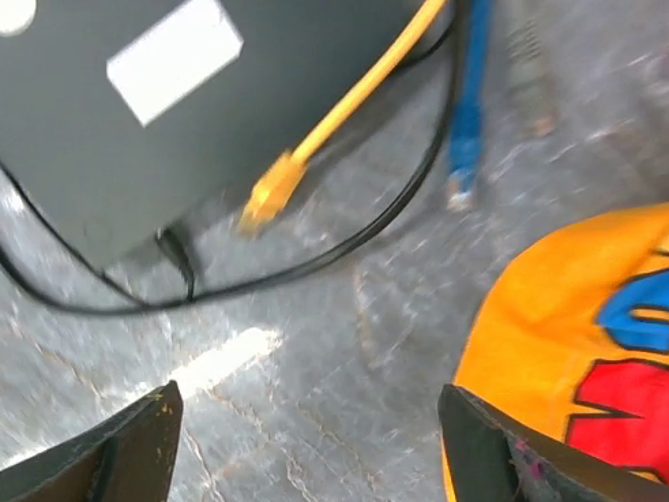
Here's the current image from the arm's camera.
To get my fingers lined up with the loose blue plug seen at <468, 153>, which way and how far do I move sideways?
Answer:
6.6cm to the right.
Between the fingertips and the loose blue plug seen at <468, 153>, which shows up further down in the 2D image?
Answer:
The fingertips.
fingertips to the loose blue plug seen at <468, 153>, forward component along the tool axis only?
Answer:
11.8cm.
